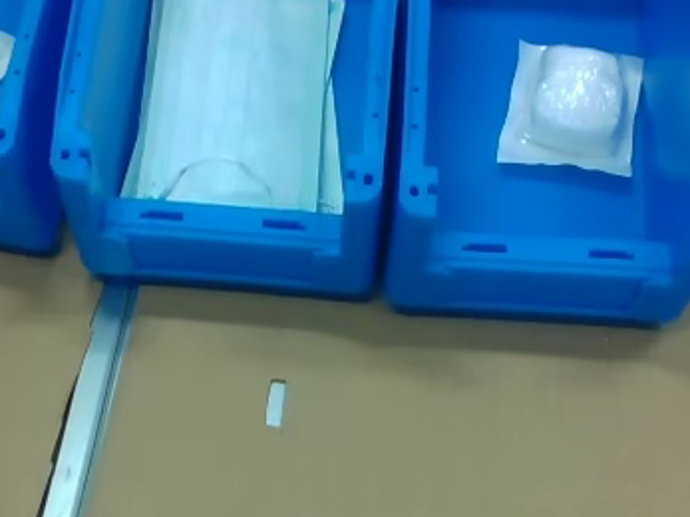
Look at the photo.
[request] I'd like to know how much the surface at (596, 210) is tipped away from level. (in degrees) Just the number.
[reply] 9
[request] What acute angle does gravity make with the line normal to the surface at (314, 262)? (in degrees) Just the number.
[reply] 81
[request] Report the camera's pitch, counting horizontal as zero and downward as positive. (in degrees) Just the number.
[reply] 51
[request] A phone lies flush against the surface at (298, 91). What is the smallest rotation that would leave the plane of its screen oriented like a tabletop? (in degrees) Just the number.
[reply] 9
